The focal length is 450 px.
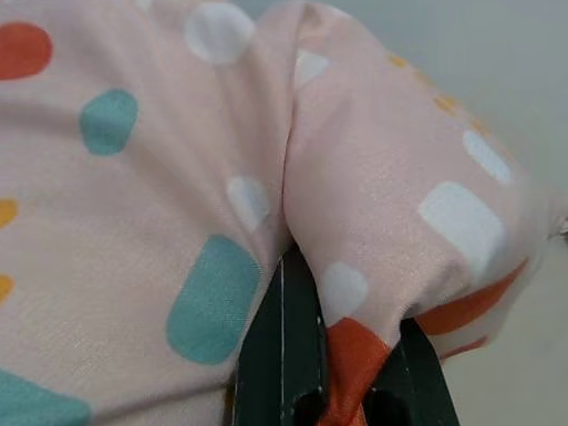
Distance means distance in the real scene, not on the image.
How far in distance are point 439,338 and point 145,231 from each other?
71 mm

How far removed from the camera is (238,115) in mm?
110

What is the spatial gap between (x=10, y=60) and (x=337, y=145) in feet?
0.27

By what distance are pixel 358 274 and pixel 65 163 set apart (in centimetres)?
6.4

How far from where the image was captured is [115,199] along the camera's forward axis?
9.2 centimetres

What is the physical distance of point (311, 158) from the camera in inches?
3.93

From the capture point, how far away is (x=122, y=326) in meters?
0.08

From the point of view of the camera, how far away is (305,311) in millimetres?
81

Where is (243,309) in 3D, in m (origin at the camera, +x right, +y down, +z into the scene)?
(-0.008, 0.019, 0.089)

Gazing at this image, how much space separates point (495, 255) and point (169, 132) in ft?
0.24

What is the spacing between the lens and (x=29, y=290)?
0.253 ft

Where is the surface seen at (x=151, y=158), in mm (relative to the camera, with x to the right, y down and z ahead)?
(-29, -12, 97)

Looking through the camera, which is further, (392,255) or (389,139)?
(389,139)

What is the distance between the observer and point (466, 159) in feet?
0.32

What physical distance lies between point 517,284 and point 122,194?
0.10 metres

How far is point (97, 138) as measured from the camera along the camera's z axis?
9.7 centimetres

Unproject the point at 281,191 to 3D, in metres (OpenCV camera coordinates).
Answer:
(-0.001, -0.005, 0.106)

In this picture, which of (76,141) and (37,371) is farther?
(76,141)

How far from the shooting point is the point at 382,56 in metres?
0.13

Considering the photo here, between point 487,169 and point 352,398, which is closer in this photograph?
point 352,398

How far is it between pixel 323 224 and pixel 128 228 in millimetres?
39
